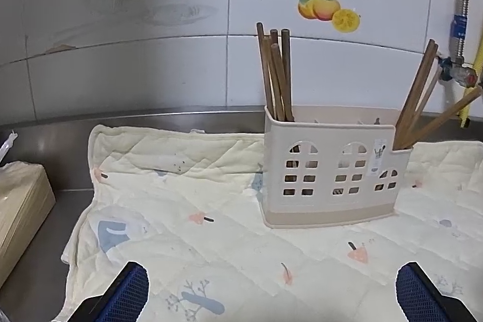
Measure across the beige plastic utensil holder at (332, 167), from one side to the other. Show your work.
Actual size ≈ 15.4 cm
Opposite edges: (336, 107), (336, 224)
Size in the image = 224 - 107 = 117 px
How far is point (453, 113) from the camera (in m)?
0.317
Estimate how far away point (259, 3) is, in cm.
38.6
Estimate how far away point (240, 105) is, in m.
0.458
